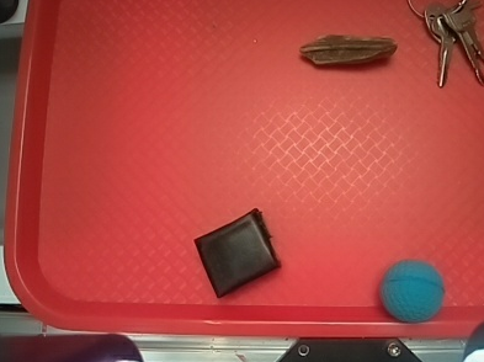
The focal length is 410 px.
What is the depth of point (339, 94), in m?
0.301
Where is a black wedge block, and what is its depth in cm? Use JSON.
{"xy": [237, 251], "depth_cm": 27.8}
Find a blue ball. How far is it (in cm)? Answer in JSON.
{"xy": [414, 289], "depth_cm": 25.9}
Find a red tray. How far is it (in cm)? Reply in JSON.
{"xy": [286, 310], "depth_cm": 28.4}
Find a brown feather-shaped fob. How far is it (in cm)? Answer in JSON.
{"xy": [347, 51], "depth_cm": 29.7}
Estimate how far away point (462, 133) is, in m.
0.297
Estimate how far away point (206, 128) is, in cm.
30.0
